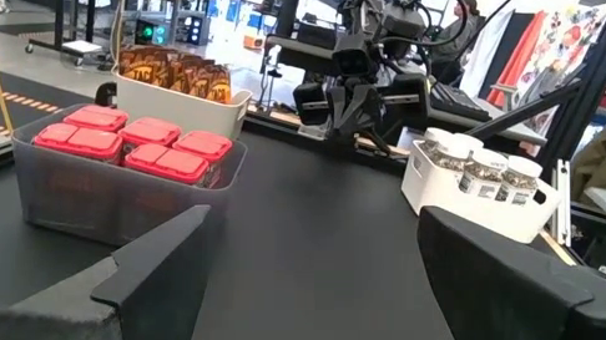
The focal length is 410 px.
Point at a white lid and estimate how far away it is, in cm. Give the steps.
Position in the image: (521, 166)
Opposite edges: (508, 161), (541, 172)
Span in pixels = sqrt((541 - 508)**2 + (172 - 161)**2) = 35 px
Actual span ~ 5.1 cm
Distance = focal length * actual span / span in pixels = 410 * 5.1 / 35 = 59.7 cm
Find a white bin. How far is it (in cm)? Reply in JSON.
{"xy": [516, 222], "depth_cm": 55.9}
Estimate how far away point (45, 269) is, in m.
0.32
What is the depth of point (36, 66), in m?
3.89
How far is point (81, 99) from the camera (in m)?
3.36
